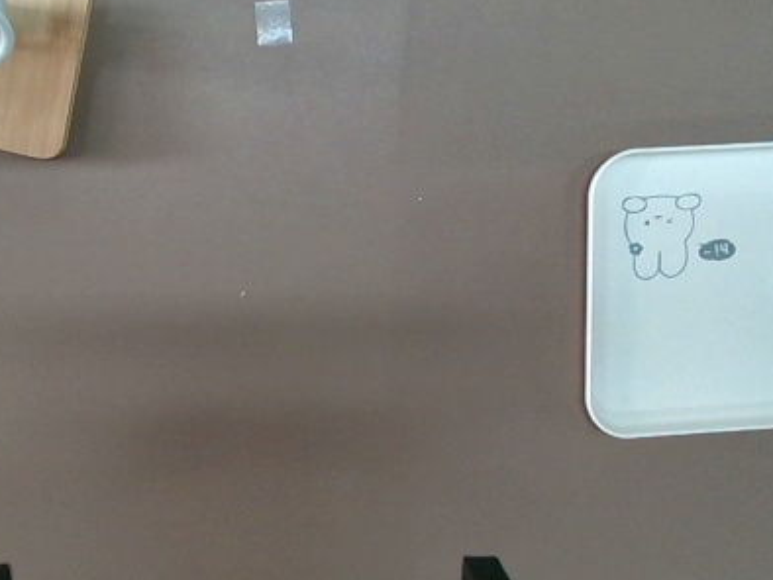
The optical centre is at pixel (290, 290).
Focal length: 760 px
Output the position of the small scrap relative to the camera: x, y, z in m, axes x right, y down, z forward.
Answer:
(-0.010, -0.184, 0.529)
